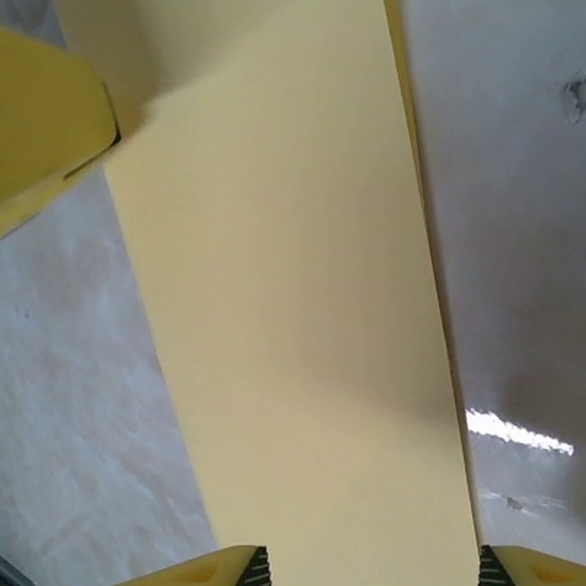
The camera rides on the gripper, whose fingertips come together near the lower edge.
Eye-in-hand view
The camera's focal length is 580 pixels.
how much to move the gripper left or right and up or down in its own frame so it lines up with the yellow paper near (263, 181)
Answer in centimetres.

left 2.4 centimetres; up 5.2 centimetres

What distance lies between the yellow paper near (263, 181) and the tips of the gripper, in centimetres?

about 8.4 centimetres

